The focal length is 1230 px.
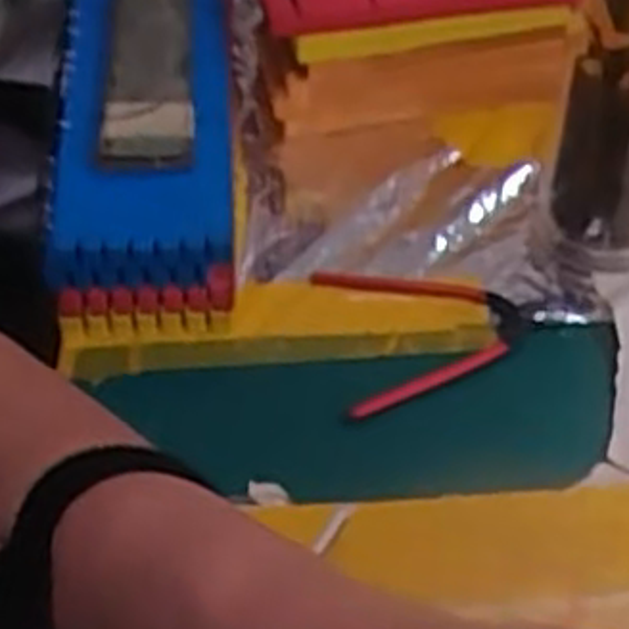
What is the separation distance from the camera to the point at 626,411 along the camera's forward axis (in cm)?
54.9

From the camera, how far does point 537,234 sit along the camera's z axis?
25.51 inches

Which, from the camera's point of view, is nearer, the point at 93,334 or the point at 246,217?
the point at 93,334

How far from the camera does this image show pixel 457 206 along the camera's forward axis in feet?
2.224

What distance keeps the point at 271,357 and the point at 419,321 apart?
0.075 metres

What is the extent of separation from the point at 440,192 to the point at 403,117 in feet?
0.285

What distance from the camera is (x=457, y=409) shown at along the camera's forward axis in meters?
0.553

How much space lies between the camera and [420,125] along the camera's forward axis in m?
0.758

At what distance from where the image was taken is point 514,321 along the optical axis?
0.598 meters

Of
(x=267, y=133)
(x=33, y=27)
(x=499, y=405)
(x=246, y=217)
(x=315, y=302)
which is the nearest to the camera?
(x=499, y=405)

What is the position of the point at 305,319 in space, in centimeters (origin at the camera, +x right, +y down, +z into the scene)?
(-0.4, 0.3, 60.9)

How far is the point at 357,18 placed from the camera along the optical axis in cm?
71.3

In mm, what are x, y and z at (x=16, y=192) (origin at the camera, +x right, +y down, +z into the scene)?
(-293, -119, 1211)

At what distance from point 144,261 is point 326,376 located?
103 mm

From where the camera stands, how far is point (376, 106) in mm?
763

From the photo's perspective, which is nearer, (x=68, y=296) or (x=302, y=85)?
(x=68, y=296)

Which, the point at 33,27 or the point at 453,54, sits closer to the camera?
the point at 453,54

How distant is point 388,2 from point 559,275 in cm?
20.7

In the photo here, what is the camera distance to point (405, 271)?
64.6 cm

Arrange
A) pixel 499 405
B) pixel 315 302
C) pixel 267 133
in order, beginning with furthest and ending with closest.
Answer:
pixel 267 133 → pixel 315 302 → pixel 499 405

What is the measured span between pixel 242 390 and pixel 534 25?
0.298 metres

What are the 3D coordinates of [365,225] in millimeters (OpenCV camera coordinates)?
(27, -48, 670)

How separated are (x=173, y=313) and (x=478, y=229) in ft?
0.573
